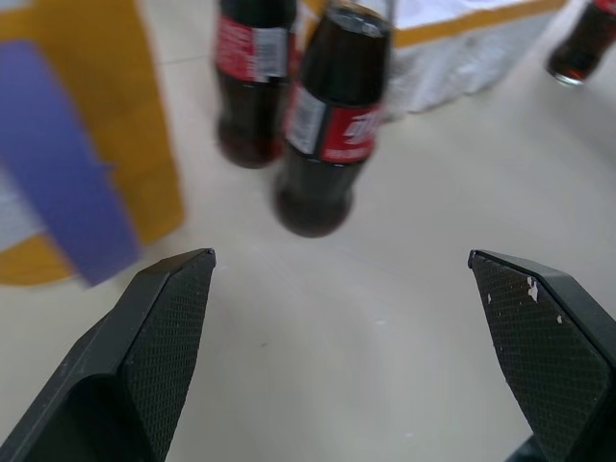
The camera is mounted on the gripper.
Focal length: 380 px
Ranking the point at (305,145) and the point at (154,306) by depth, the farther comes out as the point at (305,145).
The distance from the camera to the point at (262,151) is 28.2 centimetres.
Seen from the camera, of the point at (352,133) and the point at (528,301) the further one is the point at (352,133).
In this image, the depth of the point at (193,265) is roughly 8.9 centimetres.
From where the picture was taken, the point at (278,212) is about 27.0 centimetres away.
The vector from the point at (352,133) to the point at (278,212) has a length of 9.8 centimetres.
